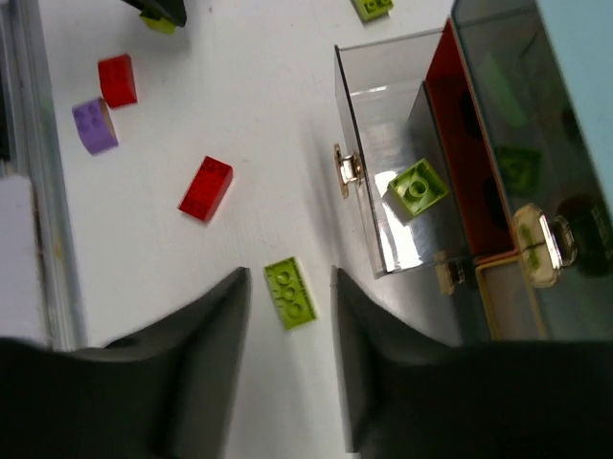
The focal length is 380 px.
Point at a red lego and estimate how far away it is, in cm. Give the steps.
Position in the image: (201, 201)
Edges: (193, 216), (220, 162)
Apparent span = sqrt((220 - 193)^2 + (216 - 162)^2) = 60 px
Physical span ≈ 6.3 cm
Depth = focal length * physical span / apparent span = 380 * 6.3 / 60 = 39.9 cm
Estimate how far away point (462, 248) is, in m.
0.299
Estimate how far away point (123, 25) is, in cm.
45.0
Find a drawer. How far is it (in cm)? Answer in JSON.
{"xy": [539, 152], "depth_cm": 18.3}
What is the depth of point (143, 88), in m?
0.431
